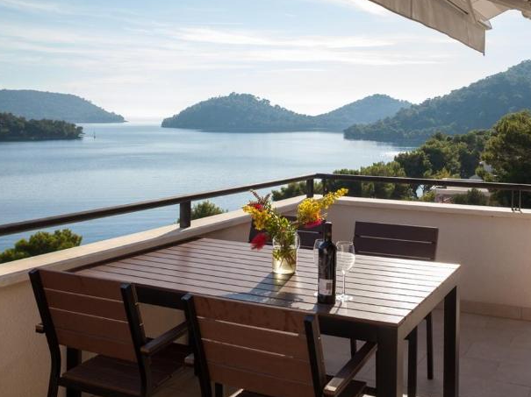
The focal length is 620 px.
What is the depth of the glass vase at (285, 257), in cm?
283.2
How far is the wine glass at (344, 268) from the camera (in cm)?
251.2
